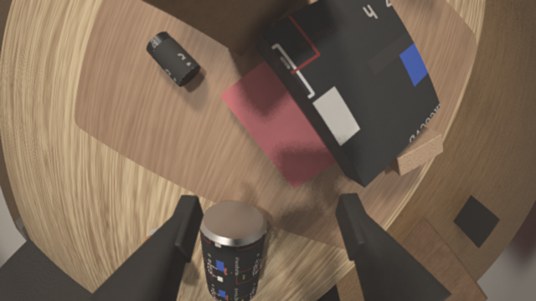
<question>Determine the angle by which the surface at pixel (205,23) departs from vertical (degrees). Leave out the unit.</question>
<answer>0</answer>
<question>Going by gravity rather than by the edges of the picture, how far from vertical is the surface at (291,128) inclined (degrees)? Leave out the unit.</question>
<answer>90</answer>
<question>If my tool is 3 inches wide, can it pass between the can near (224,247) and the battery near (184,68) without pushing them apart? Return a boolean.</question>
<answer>True</answer>
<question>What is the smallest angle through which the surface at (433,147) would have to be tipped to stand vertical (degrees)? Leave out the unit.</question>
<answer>90</answer>
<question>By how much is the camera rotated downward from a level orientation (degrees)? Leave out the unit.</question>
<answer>70</answer>
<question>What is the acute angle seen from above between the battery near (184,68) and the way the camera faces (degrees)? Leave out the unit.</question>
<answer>47</answer>
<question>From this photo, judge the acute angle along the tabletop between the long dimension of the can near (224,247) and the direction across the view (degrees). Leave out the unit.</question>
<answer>84</answer>
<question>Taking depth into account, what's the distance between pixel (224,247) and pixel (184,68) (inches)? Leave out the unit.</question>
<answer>6</answer>
